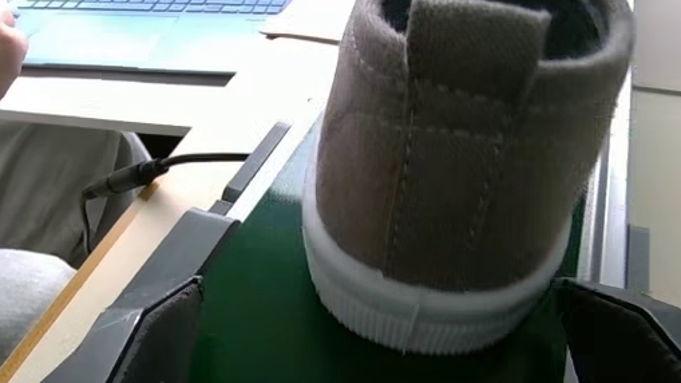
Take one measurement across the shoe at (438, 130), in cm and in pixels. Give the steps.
Actual size ≈ 4.5 cm
Edges: (331, 95), (586, 180)
Size in pixels = √((586 − 331)² + (180 − 95)²) = 269 px
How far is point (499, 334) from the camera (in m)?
0.10
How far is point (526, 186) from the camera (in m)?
0.08
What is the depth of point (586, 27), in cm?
7.8
